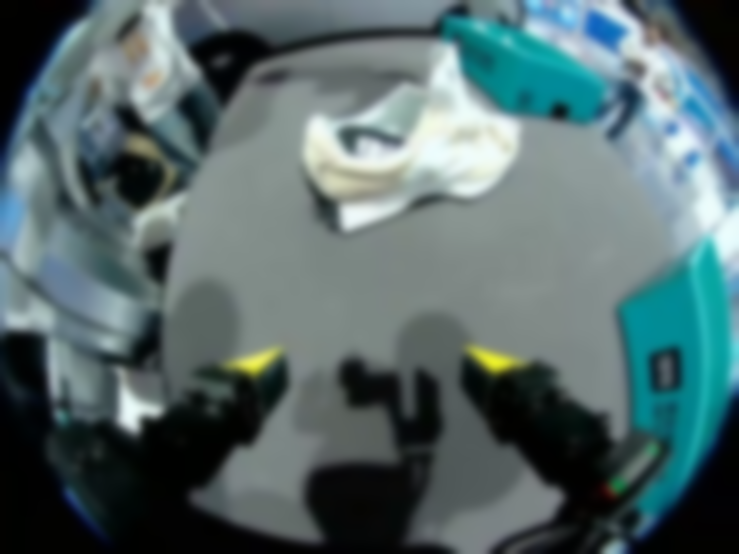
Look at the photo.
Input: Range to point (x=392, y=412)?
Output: 19.3 cm
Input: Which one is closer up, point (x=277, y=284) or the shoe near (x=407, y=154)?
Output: the shoe near (x=407, y=154)
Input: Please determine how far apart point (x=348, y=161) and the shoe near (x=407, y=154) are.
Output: 5.3 cm
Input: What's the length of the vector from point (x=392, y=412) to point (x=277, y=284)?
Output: 17.5 cm
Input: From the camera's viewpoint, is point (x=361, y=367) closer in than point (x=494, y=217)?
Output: yes
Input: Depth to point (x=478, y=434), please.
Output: 17.5 cm
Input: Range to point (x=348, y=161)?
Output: 19.7 cm
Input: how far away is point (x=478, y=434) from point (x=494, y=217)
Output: 24.0 cm
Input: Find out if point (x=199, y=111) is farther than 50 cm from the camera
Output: yes
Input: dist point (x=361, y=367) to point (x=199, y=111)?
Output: 115.7 cm
